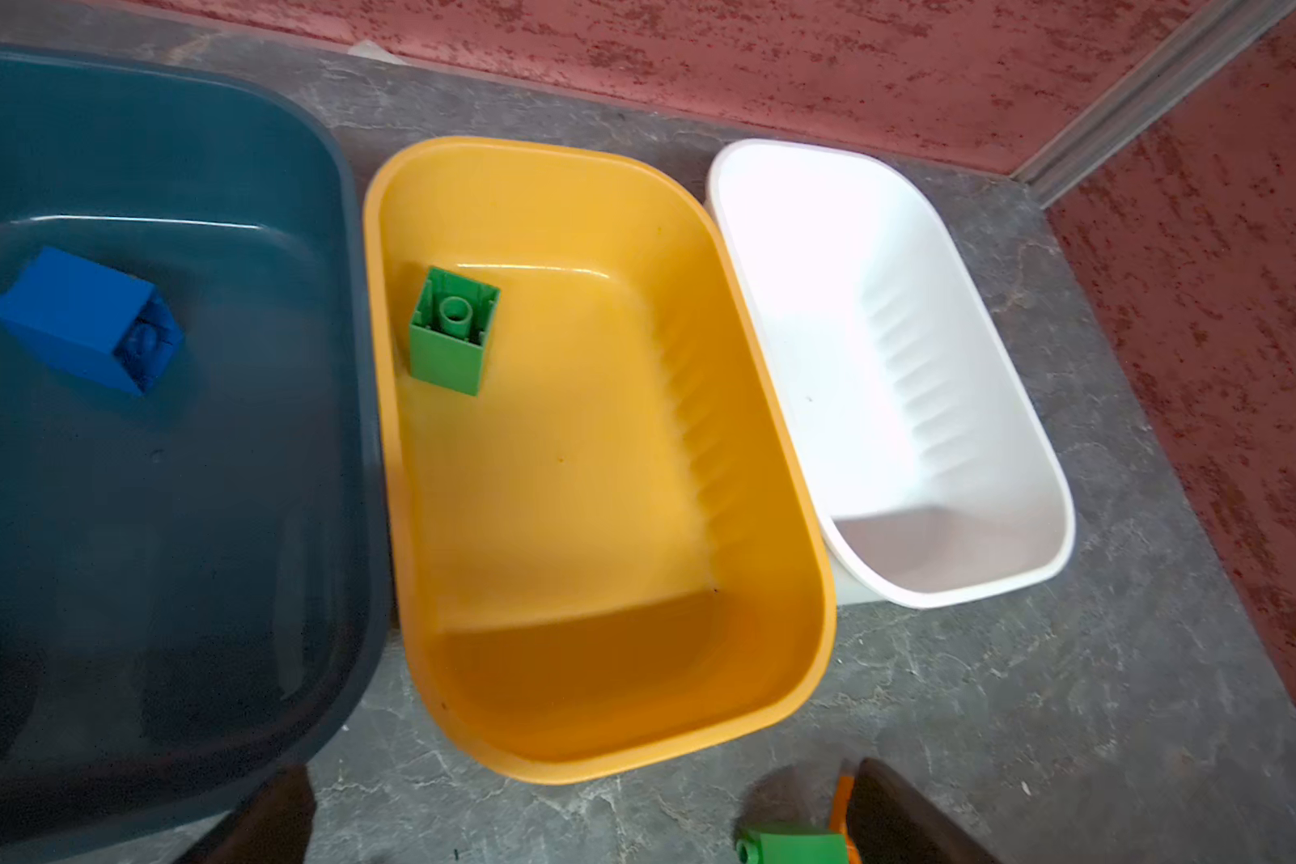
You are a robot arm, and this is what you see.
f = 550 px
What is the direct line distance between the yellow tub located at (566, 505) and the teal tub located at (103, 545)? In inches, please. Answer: 7.1 inches
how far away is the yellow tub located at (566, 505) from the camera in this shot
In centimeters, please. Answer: 26.2 centimeters
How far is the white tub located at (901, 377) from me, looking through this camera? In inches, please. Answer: 13.9 inches
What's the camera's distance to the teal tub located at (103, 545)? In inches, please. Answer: 7.9 inches
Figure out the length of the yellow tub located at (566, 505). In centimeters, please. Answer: 24.5 centimeters
